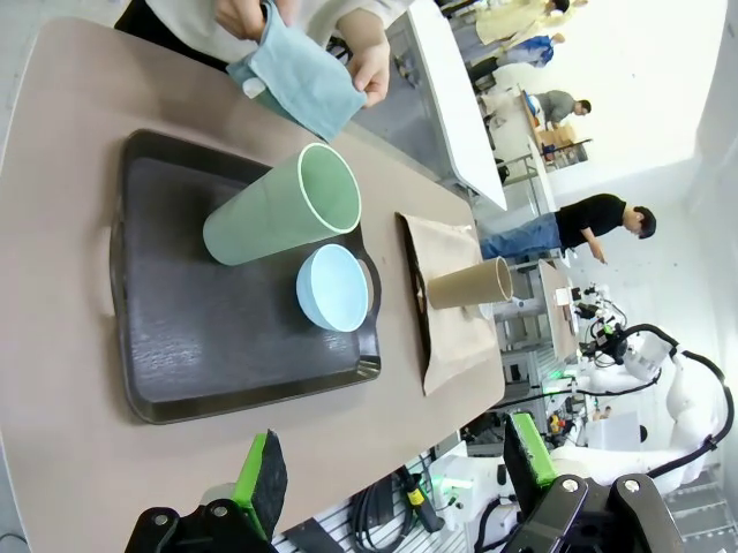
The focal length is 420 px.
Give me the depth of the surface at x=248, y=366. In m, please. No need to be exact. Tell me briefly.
About 0.4 m.
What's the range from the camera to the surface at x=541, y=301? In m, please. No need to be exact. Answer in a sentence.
The surface at x=541, y=301 sits about 2.4 m away.
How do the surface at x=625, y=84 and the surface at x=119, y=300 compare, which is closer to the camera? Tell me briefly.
The surface at x=119, y=300, it seems.
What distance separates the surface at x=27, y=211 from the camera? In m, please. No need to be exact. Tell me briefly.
Estimated at 0.3 m.
